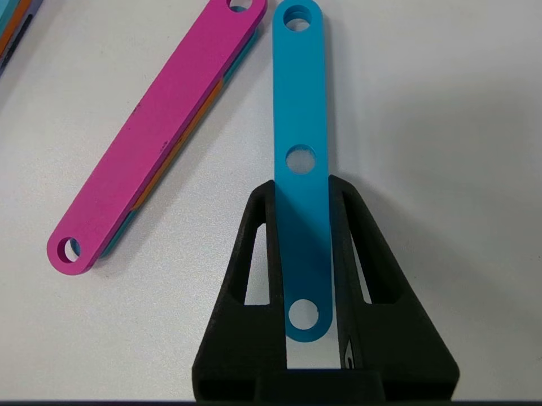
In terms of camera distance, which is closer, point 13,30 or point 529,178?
point 529,178

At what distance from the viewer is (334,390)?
0.06 m

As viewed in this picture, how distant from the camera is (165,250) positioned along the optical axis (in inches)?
5.57

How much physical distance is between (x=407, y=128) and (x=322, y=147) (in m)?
0.03

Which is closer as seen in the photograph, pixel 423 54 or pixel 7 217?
pixel 423 54

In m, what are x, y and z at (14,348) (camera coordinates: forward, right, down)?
(0.148, -0.104, 0.059)

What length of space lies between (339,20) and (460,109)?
5.5 cm

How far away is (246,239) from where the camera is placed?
0.345ft

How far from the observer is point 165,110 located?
0.14 metres

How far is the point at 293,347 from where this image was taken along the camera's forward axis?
5.13 inches

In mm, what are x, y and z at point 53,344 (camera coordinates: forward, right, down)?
(145, -87, 57)

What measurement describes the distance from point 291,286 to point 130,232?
0.07m

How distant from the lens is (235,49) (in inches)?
5.23

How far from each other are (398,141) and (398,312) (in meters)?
0.07

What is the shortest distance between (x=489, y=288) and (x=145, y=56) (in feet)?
0.51

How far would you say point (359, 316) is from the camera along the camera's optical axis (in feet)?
0.26

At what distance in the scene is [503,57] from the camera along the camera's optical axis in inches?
5.03

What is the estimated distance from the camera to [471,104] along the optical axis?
12.8cm

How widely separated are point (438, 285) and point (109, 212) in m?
0.12

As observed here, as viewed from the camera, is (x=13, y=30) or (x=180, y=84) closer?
(x=180, y=84)

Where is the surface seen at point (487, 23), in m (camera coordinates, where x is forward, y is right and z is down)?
(0.130, 0.077, -0.064)
